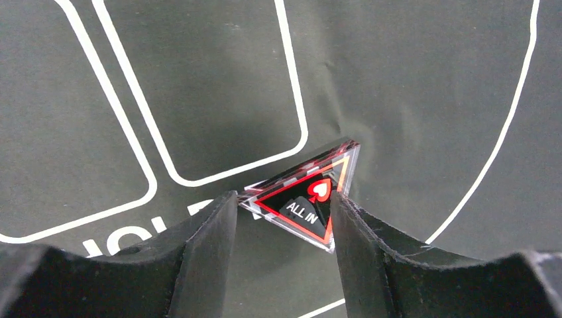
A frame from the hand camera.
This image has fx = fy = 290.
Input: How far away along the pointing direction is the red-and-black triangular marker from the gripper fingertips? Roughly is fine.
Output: roughly 1 cm
